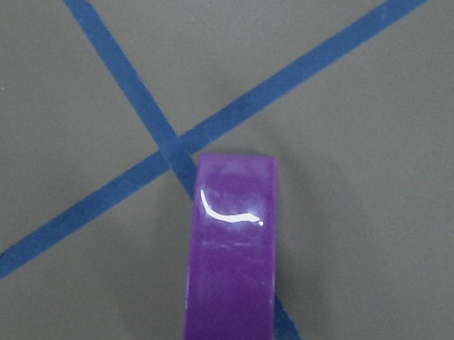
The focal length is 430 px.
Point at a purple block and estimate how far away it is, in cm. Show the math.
Location: (232, 264)
Opposite edges: (191, 247), (274, 250)
Apparent size = √((274 - 191)² + (250 - 247)²) = 83 px
Real size ≈ 2.9 cm
Distance from the camera = focal length · real size / apparent size = 430 · 2.9 / 83 = 15.0 cm
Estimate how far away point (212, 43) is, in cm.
19.3
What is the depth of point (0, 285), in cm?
19.1
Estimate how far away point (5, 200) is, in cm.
19.4
